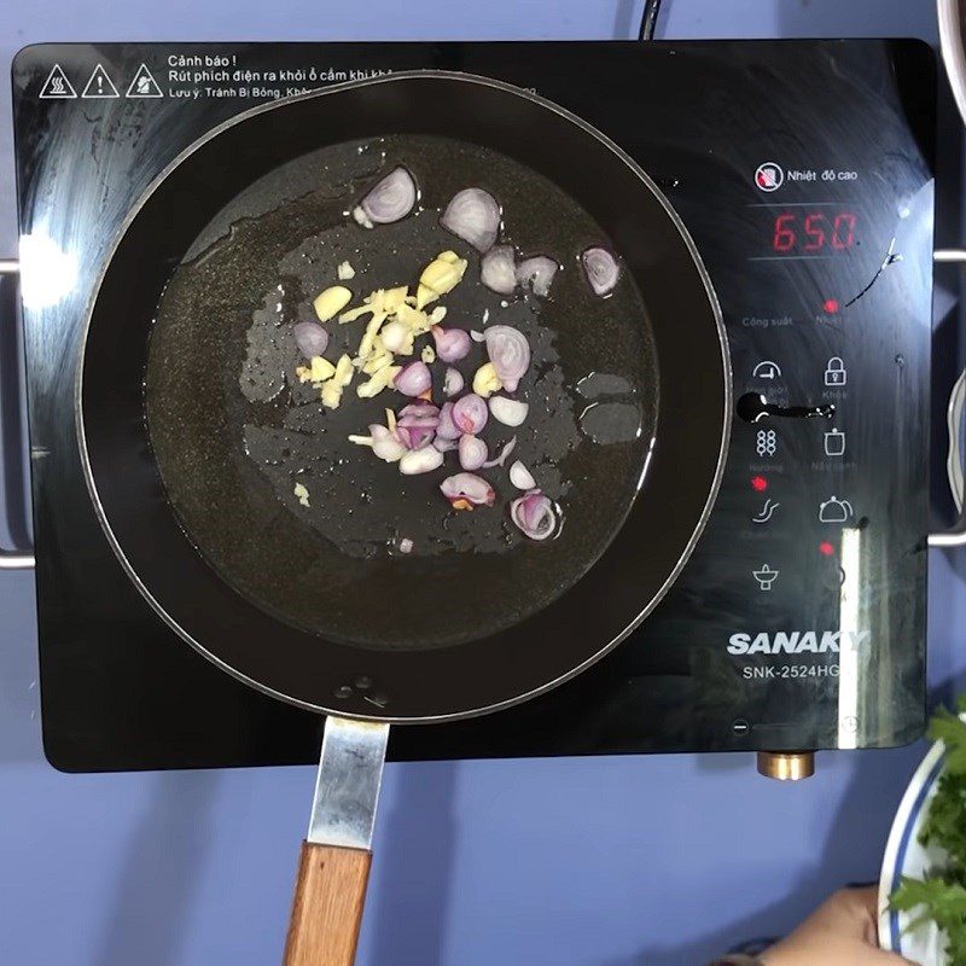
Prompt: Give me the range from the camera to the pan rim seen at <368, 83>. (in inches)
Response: 23.3

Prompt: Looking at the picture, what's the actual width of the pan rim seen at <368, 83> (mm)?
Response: 245

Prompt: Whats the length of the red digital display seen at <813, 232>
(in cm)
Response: 3.3

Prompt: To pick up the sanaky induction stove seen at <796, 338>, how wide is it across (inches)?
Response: 14.0

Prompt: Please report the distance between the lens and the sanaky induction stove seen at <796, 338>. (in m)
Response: 0.649

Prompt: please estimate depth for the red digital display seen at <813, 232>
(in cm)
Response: 64.5

